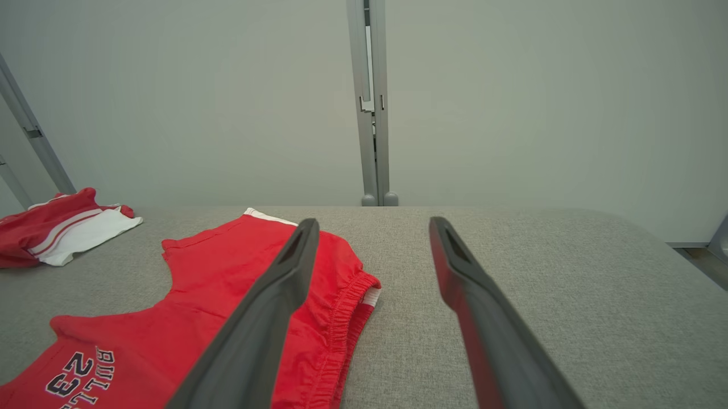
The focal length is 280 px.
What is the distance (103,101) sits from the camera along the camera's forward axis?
0.67 meters

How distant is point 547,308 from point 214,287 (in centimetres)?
32.4

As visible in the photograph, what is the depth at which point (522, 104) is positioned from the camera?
59.3 centimetres

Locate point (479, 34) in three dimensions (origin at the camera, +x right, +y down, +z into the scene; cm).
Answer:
(22.8, -33.3, 54.3)

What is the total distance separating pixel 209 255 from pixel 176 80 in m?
0.52

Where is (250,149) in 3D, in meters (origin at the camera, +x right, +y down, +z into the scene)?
(-0.285, -0.135, 0.702)

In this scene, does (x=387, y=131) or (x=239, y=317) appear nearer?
(x=239, y=317)

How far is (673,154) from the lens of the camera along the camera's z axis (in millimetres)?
602

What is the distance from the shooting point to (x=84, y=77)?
64.1 cm

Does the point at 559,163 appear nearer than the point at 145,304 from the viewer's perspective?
No

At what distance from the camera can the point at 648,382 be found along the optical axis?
0.634ft

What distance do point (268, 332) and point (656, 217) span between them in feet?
3.27

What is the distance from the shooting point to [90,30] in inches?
23.17

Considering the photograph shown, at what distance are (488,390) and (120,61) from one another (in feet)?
2.92

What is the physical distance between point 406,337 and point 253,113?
611 millimetres

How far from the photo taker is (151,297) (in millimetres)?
291

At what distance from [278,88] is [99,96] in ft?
1.51

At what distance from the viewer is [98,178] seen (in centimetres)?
77.3

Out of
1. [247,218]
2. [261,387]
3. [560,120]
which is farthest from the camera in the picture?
[560,120]

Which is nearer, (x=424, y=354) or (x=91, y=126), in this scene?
(x=424, y=354)

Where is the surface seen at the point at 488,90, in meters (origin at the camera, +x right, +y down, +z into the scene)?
(0.265, -0.241, 0.590)

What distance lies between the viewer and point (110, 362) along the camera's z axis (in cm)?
21.5

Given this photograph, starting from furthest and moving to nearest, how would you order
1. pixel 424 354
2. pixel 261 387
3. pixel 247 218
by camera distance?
pixel 247 218 → pixel 424 354 → pixel 261 387
